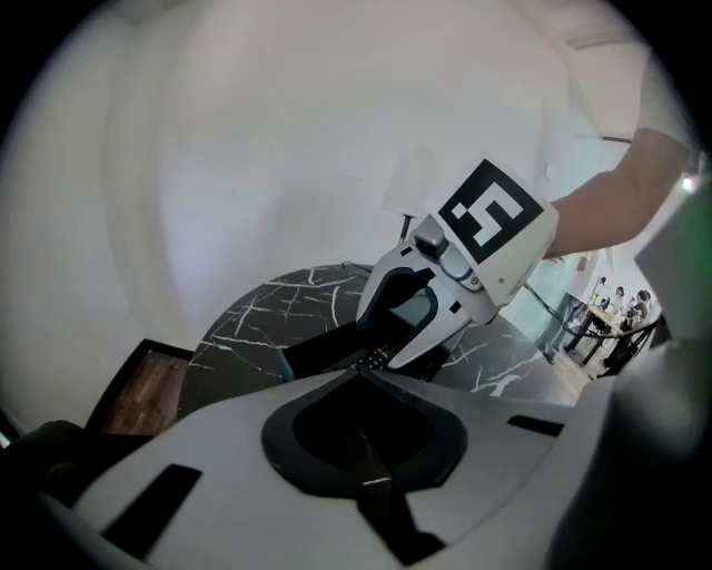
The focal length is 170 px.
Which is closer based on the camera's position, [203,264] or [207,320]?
[203,264]

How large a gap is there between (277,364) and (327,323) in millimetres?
124

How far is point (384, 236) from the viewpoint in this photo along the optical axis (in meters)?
0.601

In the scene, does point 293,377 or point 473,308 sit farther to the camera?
point 293,377

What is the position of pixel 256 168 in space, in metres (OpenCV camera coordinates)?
(-0.323, -0.373, 0.430)

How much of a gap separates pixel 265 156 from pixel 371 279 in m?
0.554

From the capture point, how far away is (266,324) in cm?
28.8

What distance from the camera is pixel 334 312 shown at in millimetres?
356

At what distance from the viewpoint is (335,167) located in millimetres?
471

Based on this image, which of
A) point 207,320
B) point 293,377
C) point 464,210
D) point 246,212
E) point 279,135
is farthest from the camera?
point 207,320

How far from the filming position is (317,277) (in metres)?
0.483

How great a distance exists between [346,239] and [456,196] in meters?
0.507

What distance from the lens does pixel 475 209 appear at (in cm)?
9.3

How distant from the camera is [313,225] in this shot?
0.545m

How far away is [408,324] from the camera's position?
0.252 meters

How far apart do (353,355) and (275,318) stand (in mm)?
167

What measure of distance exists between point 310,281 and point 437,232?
1.289 ft

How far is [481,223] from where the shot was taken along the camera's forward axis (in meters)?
0.091

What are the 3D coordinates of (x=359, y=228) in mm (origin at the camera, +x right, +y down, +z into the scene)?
(11, -197, 575)

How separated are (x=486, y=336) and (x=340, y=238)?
534 millimetres

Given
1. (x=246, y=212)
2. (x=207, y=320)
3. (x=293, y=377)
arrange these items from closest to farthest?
(x=293, y=377) < (x=246, y=212) < (x=207, y=320)

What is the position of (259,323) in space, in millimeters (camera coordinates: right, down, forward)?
(-183, 74, 287)
